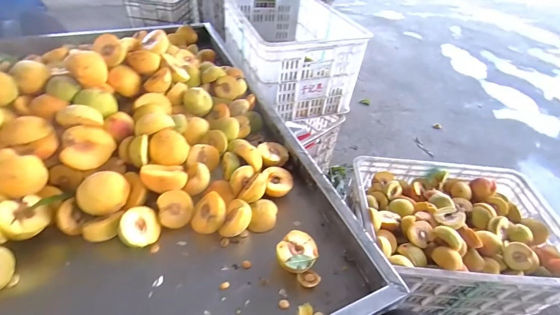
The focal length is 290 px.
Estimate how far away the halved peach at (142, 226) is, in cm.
46.9
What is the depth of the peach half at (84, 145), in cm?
53.5
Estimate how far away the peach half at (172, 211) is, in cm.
50.3
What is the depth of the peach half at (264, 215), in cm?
52.0
